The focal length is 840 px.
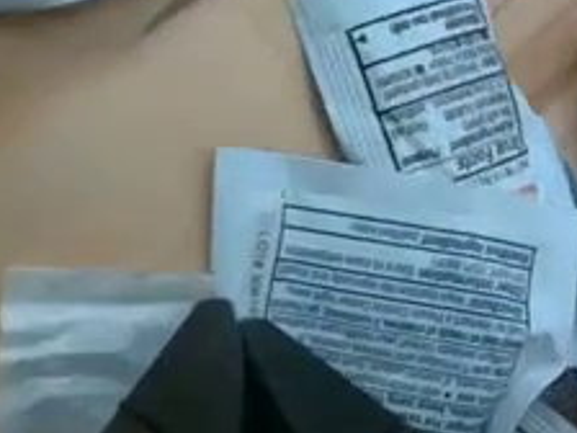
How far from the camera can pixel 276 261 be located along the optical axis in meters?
0.11

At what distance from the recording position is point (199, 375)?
86mm

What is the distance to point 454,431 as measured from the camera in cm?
11.9

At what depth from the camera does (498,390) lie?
0.12 m

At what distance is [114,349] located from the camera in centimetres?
10.3

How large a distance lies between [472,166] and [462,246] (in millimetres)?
11

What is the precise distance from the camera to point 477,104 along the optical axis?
0.397ft

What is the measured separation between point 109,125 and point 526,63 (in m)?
0.06

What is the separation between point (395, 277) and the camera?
0.381ft

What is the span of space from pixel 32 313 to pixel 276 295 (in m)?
0.03

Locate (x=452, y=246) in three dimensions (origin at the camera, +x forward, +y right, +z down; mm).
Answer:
(119, 22, 4)

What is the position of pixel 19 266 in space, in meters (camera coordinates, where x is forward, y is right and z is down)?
(0.099, -0.033, 0.006)

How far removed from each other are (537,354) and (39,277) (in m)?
0.07

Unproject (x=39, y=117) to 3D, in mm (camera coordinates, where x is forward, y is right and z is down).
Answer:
(99, -31, -12)

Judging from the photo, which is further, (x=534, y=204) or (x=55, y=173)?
(x=534, y=204)

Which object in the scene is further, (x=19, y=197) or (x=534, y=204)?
(x=534, y=204)

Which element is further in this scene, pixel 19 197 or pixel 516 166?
pixel 516 166

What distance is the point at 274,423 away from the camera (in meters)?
0.08

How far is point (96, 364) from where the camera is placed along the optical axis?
0.335ft

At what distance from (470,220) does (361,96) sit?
0.02m

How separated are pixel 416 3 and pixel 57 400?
72mm
